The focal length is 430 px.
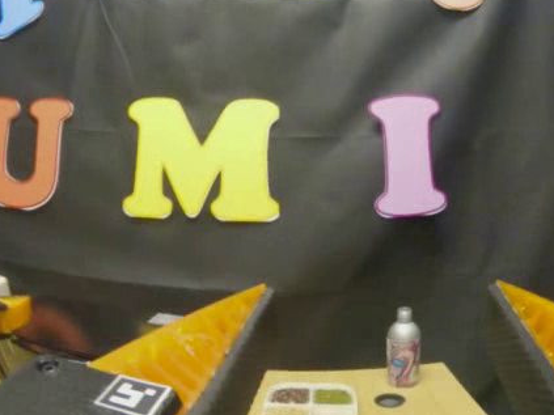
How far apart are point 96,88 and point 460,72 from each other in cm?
85.8

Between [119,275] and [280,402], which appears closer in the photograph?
[280,402]

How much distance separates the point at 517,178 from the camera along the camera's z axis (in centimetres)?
87.3

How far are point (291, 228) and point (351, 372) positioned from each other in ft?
1.231

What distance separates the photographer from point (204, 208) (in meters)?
0.920

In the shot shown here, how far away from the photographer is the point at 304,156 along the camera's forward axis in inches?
35.74

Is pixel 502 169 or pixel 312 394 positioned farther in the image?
pixel 502 169

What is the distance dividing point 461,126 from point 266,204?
483 millimetres

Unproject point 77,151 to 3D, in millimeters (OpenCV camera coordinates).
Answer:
(-471, -121, 899)

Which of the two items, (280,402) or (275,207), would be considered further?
(275,207)

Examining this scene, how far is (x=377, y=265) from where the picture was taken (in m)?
0.922

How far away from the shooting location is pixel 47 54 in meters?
0.875

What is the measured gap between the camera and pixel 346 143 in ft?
2.941

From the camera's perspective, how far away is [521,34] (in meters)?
0.834

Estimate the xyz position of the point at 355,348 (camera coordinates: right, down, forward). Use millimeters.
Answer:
(165, 386, 937)

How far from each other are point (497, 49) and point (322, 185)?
1.864 feet

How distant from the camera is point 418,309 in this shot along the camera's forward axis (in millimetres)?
926

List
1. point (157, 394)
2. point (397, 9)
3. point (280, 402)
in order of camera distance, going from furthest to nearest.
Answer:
point (397, 9) → point (280, 402) → point (157, 394)

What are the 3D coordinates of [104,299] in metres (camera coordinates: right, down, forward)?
(-0.412, 0.257, 0.914)

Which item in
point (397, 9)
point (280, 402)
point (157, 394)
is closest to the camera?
point (157, 394)

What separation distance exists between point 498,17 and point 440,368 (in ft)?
3.103

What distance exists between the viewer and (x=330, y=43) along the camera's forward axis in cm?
88.8

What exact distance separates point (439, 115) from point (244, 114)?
0.440 metres
